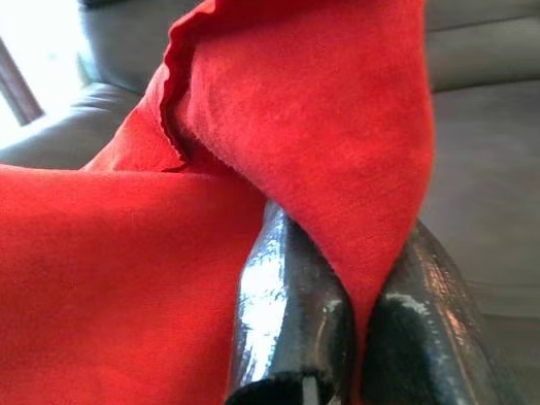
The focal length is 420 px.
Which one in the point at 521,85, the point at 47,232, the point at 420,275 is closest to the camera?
the point at 420,275

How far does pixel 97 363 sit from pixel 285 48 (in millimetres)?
72

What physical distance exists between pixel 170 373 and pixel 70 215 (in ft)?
0.124

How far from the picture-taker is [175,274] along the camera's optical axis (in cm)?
8.9

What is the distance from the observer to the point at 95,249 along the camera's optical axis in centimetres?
8.6

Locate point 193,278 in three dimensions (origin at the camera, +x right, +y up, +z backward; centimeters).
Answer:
(-1.6, -1.6, -8.9)

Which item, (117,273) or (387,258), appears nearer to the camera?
(387,258)

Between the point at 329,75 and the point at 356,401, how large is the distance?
1.85 inches

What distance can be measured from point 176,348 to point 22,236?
3.8cm

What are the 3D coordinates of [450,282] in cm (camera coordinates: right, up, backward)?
(2.4, -1.1, -5.6)

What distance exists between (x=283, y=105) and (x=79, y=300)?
0.195 ft

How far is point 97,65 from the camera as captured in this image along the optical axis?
1035 millimetres

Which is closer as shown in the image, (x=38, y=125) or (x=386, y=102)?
(x=386, y=102)

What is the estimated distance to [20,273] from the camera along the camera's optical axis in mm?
83

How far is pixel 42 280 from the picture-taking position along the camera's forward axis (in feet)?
0.276

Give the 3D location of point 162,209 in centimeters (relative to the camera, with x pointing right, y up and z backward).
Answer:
(-2.3, -0.1, -9.0)

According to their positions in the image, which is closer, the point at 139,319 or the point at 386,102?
the point at 386,102

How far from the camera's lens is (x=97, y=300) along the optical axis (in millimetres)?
87

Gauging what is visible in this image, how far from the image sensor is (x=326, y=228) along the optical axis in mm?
58

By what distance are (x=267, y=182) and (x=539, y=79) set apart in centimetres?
96.9

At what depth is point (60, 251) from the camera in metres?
0.084

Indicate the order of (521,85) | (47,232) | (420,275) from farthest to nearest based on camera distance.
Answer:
(521,85) > (47,232) > (420,275)

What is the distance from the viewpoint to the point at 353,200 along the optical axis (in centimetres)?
5.8
